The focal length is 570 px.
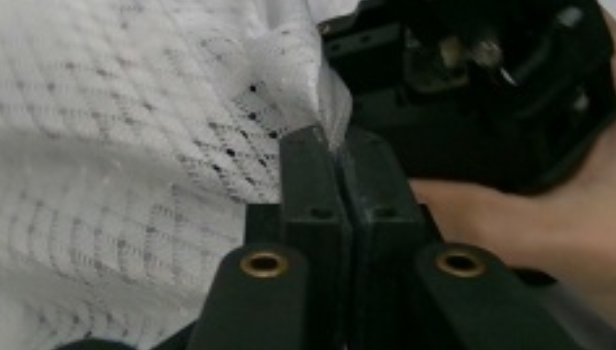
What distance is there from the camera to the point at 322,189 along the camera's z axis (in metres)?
0.09

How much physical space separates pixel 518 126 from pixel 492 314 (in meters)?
0.05

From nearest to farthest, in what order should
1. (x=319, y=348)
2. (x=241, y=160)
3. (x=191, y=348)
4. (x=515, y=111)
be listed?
(x=191, y=348), (x=319, y=348), (x=515, y=111), (x=241, y=160)

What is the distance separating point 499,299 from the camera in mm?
67

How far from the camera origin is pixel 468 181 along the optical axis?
130mm

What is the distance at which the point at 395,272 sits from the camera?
79 millimetres

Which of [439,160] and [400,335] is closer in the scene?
[400,335]

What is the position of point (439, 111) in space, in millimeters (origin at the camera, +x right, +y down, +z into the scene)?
(26, -13, 115)

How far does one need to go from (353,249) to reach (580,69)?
56 mm

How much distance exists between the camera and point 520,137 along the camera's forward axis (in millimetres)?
110

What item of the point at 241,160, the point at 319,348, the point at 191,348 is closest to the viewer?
the point at 191,348

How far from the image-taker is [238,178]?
0.412 feet

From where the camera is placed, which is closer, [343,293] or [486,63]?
[343,293]

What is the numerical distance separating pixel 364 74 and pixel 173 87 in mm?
51

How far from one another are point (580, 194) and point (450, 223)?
4.5cm

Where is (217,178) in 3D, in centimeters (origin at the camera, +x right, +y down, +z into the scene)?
(-2.0, 0.1, 12.5)

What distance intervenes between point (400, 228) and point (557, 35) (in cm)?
5.0

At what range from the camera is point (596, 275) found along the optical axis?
0.484ft

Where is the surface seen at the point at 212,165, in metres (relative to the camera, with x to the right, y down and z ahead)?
(-0.021, -0.002, 0.125)

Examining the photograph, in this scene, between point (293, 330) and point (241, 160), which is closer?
point (293, 330)

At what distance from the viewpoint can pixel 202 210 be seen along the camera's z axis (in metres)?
0.13

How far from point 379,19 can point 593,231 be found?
7.8 cm

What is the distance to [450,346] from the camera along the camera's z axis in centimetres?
6.2
